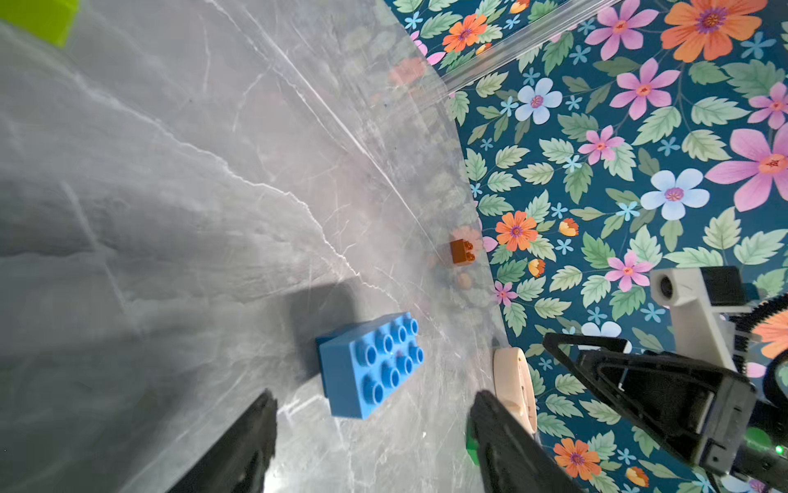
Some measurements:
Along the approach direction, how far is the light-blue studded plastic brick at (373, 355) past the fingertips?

3.3 cm

